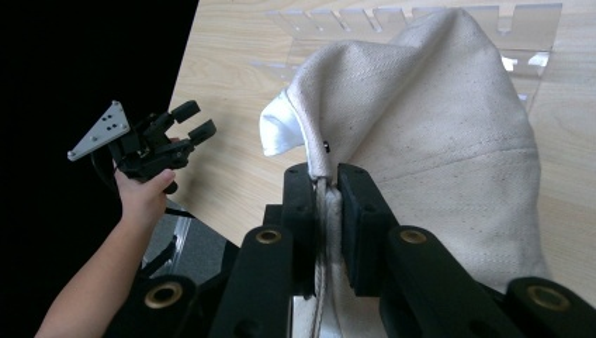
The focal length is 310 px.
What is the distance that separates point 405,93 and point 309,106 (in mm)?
78

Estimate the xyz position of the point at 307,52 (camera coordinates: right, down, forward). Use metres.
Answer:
(0.014, -0.158, 0.412)

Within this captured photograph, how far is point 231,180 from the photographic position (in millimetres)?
477

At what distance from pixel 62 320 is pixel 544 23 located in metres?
0.653

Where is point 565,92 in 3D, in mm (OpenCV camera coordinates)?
(221, -64, 249)

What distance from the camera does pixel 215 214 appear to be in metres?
0.490

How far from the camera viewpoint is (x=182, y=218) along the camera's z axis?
5.464 feet

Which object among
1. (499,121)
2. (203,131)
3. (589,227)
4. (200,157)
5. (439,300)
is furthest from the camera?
(200,157)

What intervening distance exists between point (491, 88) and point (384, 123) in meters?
0.061

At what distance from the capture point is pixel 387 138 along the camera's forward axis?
0.169 meters

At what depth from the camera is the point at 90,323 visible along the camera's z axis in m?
0.442

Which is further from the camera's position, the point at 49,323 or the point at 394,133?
the point at 49,323

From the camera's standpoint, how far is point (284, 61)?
1.435 feet

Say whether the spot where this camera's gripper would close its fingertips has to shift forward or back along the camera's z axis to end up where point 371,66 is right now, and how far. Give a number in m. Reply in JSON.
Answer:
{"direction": "forward", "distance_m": 0.022}

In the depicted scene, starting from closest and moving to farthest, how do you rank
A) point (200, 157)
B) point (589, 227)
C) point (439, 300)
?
point (439, 300) → point (589, 227) → point (200, 157)

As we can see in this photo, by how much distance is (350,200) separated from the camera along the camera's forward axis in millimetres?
85

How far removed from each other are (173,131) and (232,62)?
0.186 meters

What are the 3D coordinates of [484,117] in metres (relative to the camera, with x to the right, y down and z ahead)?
(0.101, -0.028, 0.163)

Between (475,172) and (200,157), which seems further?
(200,157)

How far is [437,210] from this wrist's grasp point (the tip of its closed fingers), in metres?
0.090

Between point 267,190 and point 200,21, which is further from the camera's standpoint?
point 200,21

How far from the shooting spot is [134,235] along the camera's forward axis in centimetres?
45.6

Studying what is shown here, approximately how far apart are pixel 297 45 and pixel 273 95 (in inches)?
2.97

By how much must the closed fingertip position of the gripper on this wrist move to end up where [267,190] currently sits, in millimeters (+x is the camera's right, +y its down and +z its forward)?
(-50, 21, 318)

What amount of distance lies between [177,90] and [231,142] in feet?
0.663

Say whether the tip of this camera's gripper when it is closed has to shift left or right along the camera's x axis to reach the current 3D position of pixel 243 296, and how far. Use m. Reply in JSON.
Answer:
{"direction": "left", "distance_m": 0.019}

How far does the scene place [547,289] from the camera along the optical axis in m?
0.057
